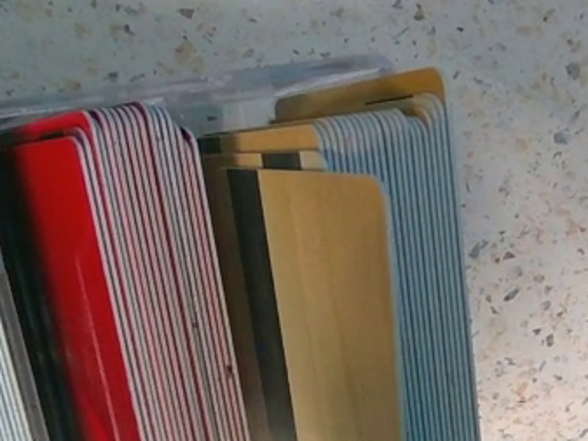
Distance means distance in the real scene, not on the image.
[request] Between point (x=2, y=300) and point (x=262, y=169), how far is it?
[reply] 2.0 in.
[request] Between point (x=250, y=185) and point (x=515, y=138), how far is it?
[reply] 3.9 in.
[request] Between point (x=250, y=342) and point (x=492, y=61), how far is it?
[reply] 4.1 in.
[request] which one is more distant point (x=492, y=61) or point (x=103, y=271)
[reply] Point (x=492, y=61).
[request] hey which is further back, point (x=515, y=138) or point (x=250, y=342)
[reply] Point (x=515, y=138).
[request] How far into the scene is point (x=2, y=300), counting from the camera?
[reply] 4.5 in.
[request] What's the depth of point (x=250, y=185) in this frame?
[reply] 3.9 in.
[request] More than 2 in between the camera and point (x=262, y=169)?
[reply] Yes.
